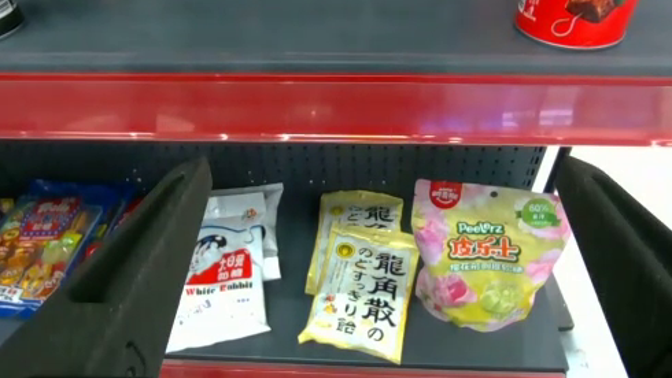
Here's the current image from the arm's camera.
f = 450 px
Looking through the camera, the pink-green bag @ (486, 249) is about 52.2cm away.
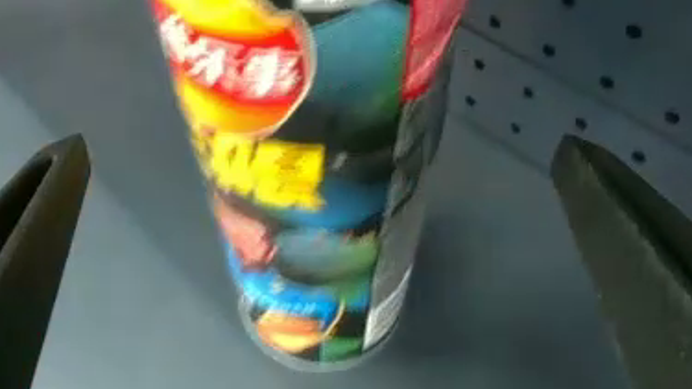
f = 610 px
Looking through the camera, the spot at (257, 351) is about 24.0cm away.
